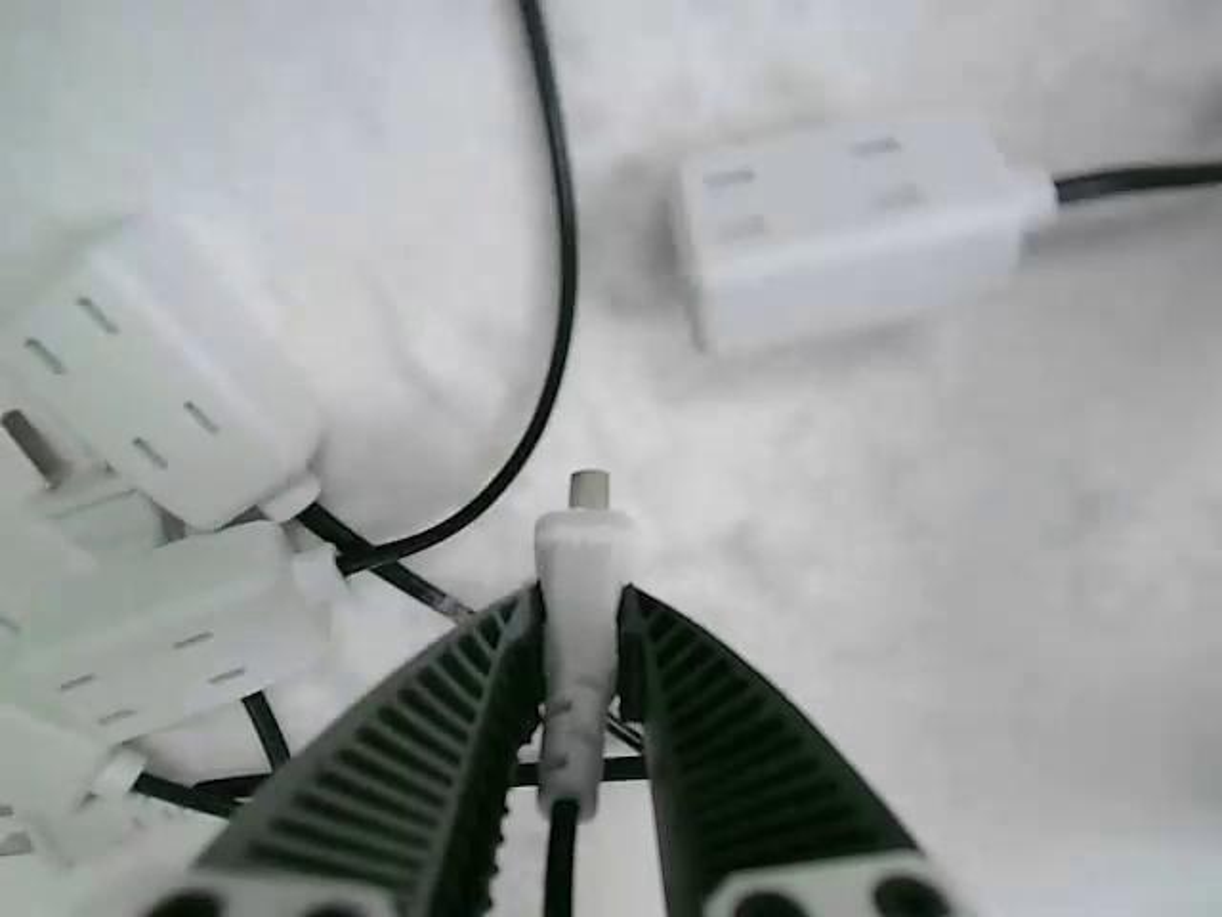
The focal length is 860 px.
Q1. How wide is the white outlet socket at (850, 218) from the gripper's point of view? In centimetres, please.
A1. 3.1 centimetres.

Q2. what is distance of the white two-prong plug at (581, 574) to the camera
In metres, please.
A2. 0.121 metres.

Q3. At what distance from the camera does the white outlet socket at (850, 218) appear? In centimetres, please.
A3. 12.6 centimetres.

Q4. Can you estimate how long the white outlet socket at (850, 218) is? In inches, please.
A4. 2.2 inches.

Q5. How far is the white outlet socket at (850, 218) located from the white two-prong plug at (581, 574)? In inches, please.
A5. 2.5 inches.

